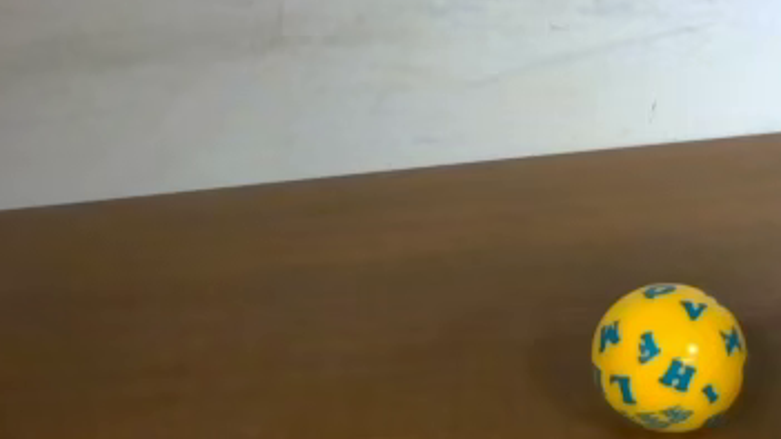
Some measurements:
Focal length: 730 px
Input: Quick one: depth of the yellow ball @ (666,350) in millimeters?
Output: 314 mm
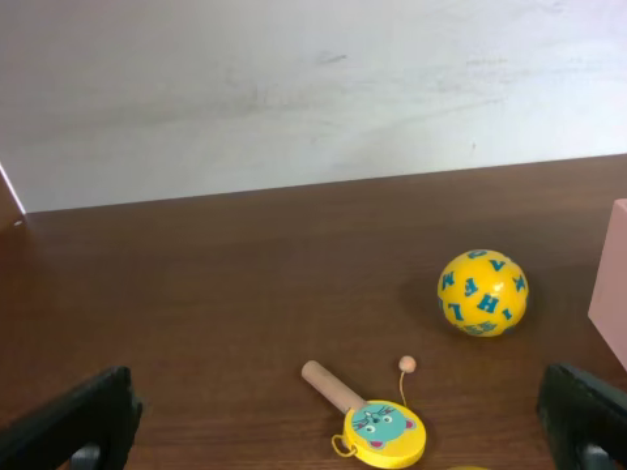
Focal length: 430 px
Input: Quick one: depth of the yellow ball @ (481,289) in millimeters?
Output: 314 mm
